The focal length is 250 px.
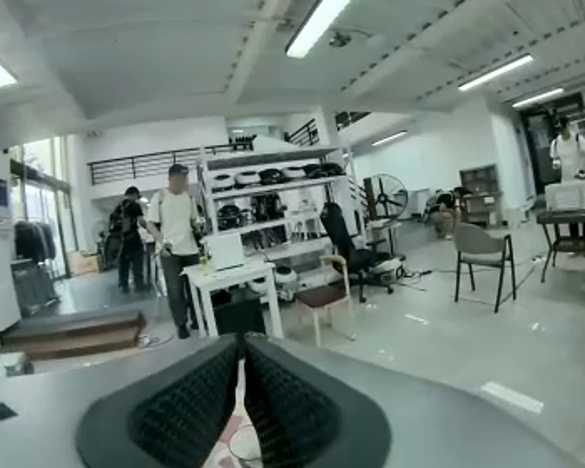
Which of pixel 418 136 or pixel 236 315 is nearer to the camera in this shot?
pixel 236 315

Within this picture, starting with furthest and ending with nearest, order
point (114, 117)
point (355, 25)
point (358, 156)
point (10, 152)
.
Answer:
point (358, 156) > point (10, 152) > point (114, 117) > point (355, 25)

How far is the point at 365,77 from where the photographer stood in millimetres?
3252

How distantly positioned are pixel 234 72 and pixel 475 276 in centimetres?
364.1

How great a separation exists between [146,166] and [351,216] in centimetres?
550.7

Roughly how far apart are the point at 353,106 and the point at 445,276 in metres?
2.838

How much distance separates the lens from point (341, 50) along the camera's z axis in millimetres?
2530

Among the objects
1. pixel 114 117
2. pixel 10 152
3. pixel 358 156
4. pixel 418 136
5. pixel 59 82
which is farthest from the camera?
pixel 358 156

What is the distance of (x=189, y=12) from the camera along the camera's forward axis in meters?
1.430

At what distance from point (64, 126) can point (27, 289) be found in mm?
2371

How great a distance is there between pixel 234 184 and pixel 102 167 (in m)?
5.486

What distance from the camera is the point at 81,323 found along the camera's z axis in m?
2.379

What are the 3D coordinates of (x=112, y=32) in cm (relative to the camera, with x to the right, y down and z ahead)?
(-137.2, -159.6, 131.1)

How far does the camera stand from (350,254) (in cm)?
276.6

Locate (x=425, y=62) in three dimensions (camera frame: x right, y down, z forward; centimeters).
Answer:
(198.8, -233.8, 302.1)

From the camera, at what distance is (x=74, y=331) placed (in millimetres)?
2184

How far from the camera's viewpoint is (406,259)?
4.019 m

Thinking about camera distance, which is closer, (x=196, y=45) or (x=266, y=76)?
(x=196, y=45)

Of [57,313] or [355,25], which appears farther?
[57,313]

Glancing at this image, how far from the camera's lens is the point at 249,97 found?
312.9 centimetres

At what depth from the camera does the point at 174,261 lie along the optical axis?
96.02 inches

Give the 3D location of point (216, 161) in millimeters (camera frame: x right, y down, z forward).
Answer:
(-798, -772, 2529)

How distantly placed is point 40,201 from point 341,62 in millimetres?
6388
